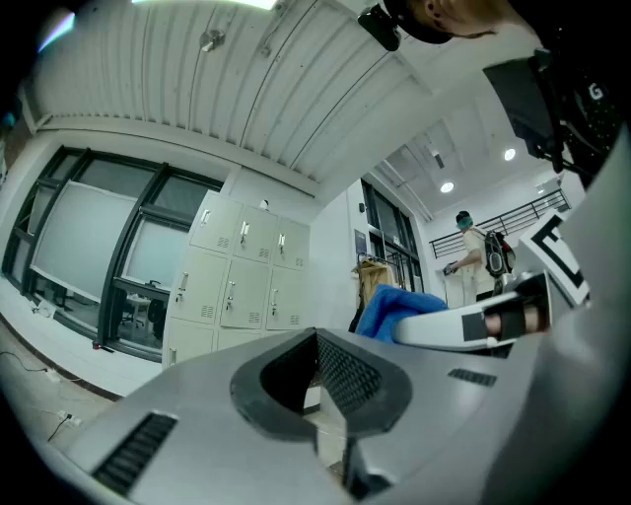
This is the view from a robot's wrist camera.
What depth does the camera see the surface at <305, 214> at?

2.03 m

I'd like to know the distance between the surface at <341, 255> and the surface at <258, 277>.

1.41 m

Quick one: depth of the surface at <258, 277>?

0.98 m

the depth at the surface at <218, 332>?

0.73 m

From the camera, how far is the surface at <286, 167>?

1.96 m

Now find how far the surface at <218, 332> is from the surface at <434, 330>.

1.02 m

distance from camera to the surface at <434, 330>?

0.08 m

